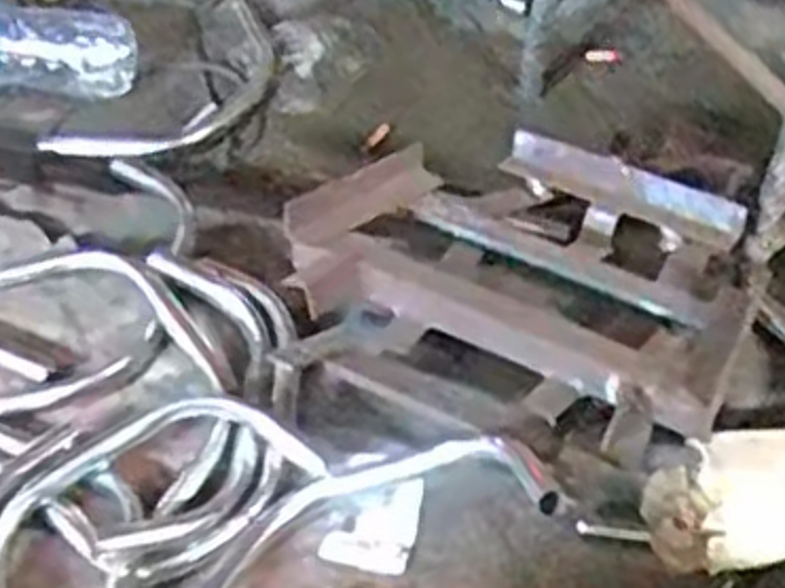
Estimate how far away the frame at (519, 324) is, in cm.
91.2
